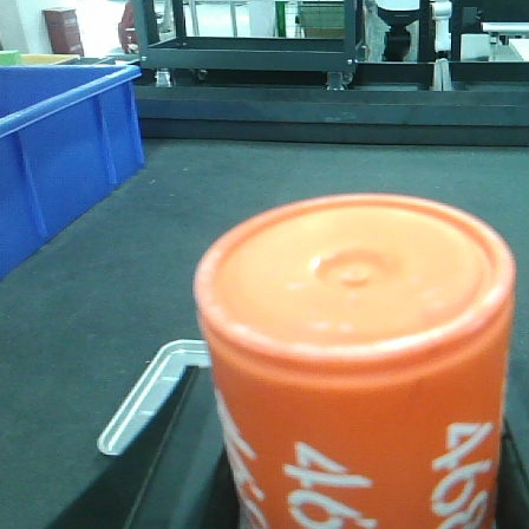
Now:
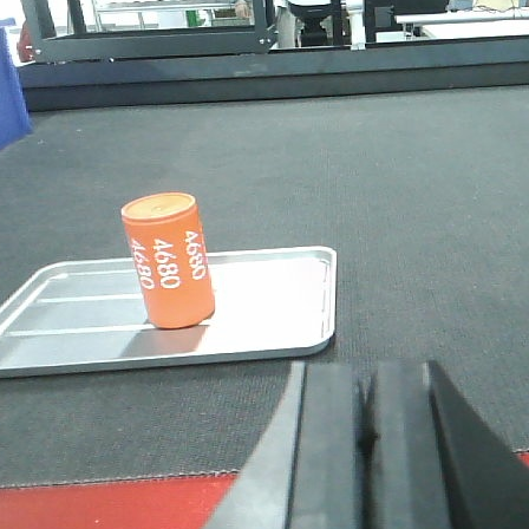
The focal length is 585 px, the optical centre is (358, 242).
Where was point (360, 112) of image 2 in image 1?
[439, 172]
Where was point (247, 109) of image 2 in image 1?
[333, 155]
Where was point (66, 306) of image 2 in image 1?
hidden
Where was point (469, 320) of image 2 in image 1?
hidden
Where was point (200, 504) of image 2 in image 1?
out of view
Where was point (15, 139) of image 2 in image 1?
[132, 176]
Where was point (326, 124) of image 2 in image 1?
[406, 184]
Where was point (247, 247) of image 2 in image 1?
hidden
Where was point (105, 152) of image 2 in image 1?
[209, 202]
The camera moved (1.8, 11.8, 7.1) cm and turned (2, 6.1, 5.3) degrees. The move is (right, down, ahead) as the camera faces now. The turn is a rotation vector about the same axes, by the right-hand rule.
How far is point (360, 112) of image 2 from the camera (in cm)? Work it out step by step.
Match in image 1: (439, 172)
Lens distortion: small
Without the rotation = (439, 172) rotated by (-2, -6.1, -5.3) degrees = (370, 189)
Parallax in y = 189 - 112 = 77 px
Pixels from centre = 189 - 242 = -53 px
Depth = (focal length * move down - pixels from centre * move ahead) / parallax = (585 * 11.8 - (-53) * 7.1) / 77 = (6903 - (-376.3)) / 77 = 7279.3 / 77 = 94.5 cm
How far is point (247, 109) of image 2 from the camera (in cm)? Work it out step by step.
Match in image 1: (333, 155)
Lens distortion: small
Without the rotation = (333, 155) rotated by (-2, -6.1, -5.3) degrees = (263, 181)
Parallax in y = 181 - 109 = 72 px
Pixels from centre = 181 - 242 = -61 px
Depth = (focal length * move down - pixels from centre * move ahead) / parallax = (585 * 11.8 - (-61) * 7.1) / 72 = (6903 - (-433.1)) / 72 = 7336.1 / 72 = 101.9 cm
